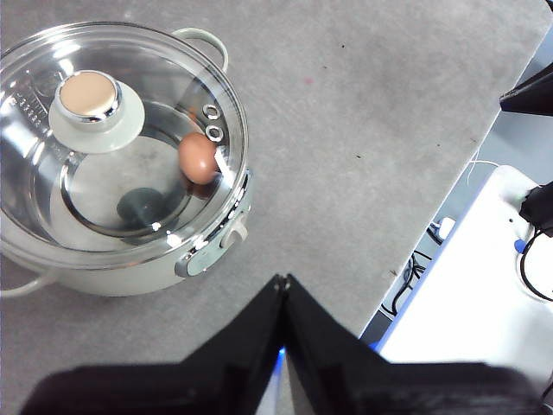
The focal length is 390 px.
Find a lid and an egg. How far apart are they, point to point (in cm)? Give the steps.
Lid: pixel (130, 173), depth: about 45.4 cm
Egg: pixel (198, 158), depth: about 41.0 cm
Gap in the image plane: about 8.9 cm
Depth gap = 45.4 - 41.0 = 4.4 cm
Total distance = sqrt(gap in the image plane^2 + depth gap^2) = sqrt(8.9^2 + 4.4^2) = 9.9 cm
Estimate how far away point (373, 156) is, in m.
0.54
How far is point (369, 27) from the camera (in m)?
0.62
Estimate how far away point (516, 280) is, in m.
0.51
